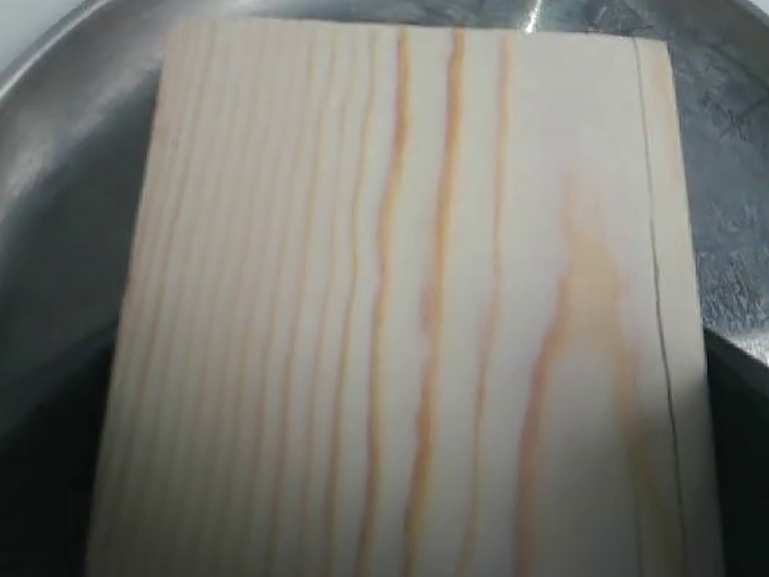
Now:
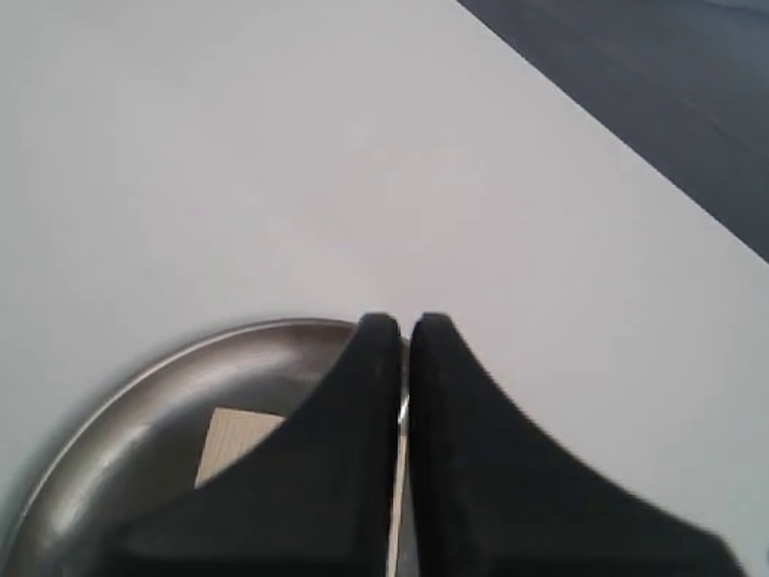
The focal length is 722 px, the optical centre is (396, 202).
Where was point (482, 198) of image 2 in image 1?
out of view
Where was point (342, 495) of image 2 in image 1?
on the gripper
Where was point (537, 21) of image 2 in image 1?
out of view
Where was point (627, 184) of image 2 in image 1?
out of view
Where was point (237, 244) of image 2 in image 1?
out of view
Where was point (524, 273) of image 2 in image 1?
out of view
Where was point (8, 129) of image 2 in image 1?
out of view
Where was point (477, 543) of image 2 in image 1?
on the gripper
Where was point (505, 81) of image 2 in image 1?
out of view
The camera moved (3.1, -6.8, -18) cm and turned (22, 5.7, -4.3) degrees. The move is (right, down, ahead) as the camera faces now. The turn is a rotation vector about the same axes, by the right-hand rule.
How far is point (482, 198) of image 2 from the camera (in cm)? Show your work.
Match in image 1: out of view, so can't triangulate
Estimated depth ≈ 47.3 cm
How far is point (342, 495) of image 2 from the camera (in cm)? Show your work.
Match in image 1: it moves with the camera, so can't triangulate
Estimated depth ≈ 6.3 cm
